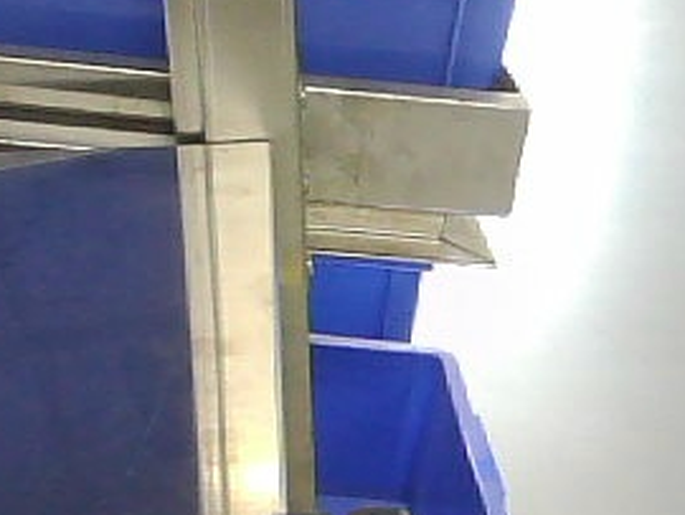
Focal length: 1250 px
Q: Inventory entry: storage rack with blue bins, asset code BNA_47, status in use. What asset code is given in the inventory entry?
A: BNA_47
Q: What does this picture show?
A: It shows a close view of a metal frame or rack with blue plastic bins around it and a dark blue surface at the lower left.
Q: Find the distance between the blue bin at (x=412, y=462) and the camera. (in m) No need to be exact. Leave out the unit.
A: 1.3
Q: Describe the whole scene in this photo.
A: A metal frame with an upright post and horizontal rails stands in front of a bright white and pale grey background. Blue plastic bins are visible above and below the rail on the right, and more blue shows at the upper left. A large dark blue panel or surface fills the lower left, with a pale metal strip along its edge.
